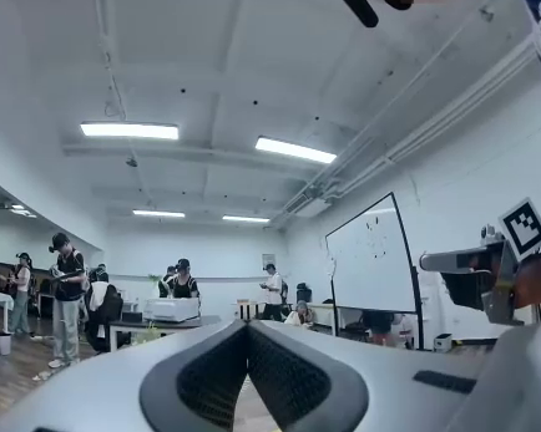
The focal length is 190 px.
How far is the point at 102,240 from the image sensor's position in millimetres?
4151

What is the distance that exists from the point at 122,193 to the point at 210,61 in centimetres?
388.9

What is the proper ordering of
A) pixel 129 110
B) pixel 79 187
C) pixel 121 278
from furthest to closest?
pixel 121 278 > pixel 79 187 > pixel 129 110

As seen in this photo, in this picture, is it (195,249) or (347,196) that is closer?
(347,196)

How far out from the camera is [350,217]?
4200 millimetres

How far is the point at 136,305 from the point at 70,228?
9.170 ft

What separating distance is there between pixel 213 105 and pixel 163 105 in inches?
30.96

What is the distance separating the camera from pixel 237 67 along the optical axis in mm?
2212

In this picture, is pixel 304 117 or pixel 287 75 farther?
pixel 304 117

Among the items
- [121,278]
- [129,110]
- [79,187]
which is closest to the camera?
[129,110]

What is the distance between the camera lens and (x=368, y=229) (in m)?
1.71

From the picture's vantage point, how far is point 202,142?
10.863ft

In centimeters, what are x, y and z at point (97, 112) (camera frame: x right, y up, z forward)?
(-270.8, 176.4, 210.1)

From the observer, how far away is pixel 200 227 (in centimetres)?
556.4

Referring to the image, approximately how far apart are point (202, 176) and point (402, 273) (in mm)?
4039

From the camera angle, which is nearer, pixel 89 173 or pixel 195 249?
pixel 89 173

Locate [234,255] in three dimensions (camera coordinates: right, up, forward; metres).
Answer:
(-1.100, -1.249, 5.704)

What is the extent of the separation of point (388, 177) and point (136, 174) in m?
5.28

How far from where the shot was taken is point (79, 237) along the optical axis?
2.98 meters

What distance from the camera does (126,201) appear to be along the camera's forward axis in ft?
13.05

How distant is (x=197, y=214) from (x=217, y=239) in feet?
3.31

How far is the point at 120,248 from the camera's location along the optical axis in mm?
4434

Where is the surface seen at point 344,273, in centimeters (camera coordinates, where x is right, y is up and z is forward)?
(86.3, -64.6, 206.5)
